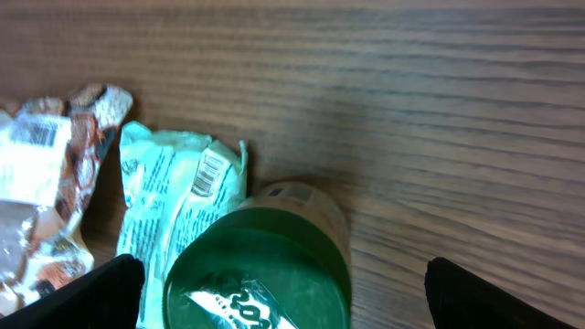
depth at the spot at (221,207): 166 millimetres.
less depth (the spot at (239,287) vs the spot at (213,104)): The spot at (239,287).
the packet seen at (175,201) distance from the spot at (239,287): 89 millimetres.
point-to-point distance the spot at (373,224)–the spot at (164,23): 174 millimetres.
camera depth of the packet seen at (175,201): 162 millimetres.
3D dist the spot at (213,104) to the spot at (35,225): 121 millimetres.
